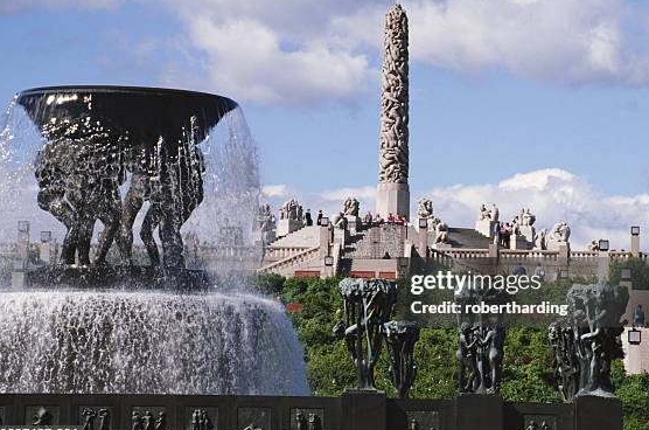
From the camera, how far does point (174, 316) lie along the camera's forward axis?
2870 cm

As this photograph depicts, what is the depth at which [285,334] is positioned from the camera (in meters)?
31.8

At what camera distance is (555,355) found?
1238 inches

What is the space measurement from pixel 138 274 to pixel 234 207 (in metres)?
4.76

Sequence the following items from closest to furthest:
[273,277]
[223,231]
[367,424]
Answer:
[367,424] < [223,231] < [273,277]

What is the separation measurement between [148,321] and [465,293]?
554 cm

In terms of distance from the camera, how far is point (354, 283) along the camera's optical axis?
2806cm

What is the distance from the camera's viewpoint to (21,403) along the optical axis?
26.2 meters

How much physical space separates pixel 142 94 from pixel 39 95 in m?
2.13

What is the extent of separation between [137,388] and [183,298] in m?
1.78

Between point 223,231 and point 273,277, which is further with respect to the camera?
point 273,277

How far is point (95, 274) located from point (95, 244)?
120 inches

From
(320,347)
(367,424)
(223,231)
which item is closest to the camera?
(367,424)

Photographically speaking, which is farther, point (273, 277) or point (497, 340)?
point (273, 277)

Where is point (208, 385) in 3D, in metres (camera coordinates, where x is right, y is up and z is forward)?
(-2.09, -3.06, 29.39)

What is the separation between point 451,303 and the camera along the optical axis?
59.4 metres

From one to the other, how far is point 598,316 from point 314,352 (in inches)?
1285

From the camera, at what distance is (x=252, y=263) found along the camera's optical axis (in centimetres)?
3920

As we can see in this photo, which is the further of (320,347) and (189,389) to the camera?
(320,347)

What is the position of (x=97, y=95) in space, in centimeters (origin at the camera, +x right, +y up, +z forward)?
(-416, 219, 2988)

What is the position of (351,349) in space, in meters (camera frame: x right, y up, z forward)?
(0.47, -2.32, 28.08)

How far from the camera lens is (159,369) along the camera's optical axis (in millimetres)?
28799

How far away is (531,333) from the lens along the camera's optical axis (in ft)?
197
